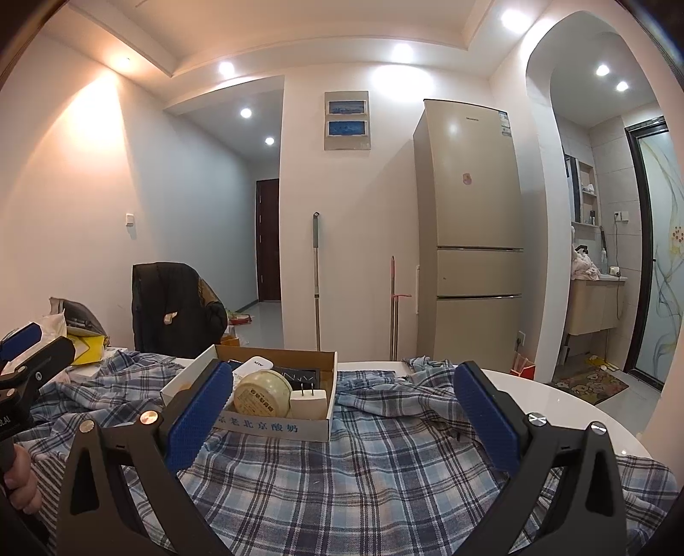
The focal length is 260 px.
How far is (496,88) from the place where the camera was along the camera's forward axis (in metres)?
1.372

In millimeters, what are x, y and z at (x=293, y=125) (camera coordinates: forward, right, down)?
(1632, -343, -1157)

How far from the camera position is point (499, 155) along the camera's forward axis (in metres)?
1.090

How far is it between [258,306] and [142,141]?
10.286 feet

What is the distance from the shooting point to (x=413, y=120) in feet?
5.128

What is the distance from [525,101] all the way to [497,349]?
5.383 ft

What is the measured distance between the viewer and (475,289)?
1.216 metres

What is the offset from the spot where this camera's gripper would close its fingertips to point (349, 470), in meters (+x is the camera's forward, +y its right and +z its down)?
(0.098, 0.008, 0.158)

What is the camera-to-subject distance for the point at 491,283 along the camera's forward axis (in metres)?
1.202

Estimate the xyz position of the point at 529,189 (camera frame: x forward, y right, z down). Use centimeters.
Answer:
(131.7, 124.1, -63.2)

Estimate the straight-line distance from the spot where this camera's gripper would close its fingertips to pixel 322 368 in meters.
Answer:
0.336

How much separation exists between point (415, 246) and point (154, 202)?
2234 mm

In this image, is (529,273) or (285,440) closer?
(285,440)

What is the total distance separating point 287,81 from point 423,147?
4.032 feet

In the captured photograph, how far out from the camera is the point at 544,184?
1.154 m

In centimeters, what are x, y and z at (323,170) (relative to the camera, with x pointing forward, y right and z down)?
(166.6, -11.6, -78.3)

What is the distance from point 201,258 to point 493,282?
287.0 cm

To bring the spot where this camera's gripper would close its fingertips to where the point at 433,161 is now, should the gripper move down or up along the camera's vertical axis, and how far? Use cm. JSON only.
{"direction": "up", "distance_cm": 65.5}

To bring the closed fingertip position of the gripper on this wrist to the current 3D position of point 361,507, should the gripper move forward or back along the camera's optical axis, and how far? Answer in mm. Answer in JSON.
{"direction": "forward", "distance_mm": 47}

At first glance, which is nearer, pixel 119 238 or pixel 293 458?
pixel 293 458

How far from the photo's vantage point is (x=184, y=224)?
2.365 m

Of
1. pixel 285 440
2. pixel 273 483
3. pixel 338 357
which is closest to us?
pixel 273 483

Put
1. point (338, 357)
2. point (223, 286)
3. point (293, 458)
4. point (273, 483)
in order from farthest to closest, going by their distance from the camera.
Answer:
point (223, 286) > point (338, 357) > point (293, 458) > point (273, 483)

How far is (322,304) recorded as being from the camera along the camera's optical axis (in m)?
1.776

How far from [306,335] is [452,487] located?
1.673 m

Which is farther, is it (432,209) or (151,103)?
(151,103)

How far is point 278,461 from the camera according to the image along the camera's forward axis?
239 mm
